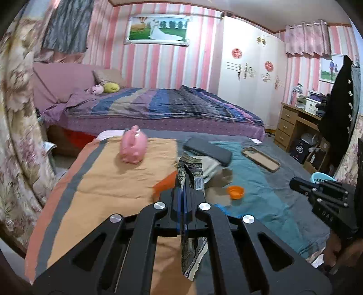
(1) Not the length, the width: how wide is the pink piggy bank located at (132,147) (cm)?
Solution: About 7.0 cm across.
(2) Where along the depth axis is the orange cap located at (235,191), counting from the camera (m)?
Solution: 0.290 m from the camera.
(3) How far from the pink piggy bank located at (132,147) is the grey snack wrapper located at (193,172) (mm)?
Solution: That's roughly 236 mm.
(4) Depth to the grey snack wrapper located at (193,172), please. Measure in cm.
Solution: Roughly 13.3 cm.
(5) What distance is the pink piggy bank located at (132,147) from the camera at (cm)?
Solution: Close to 33.0 cm.
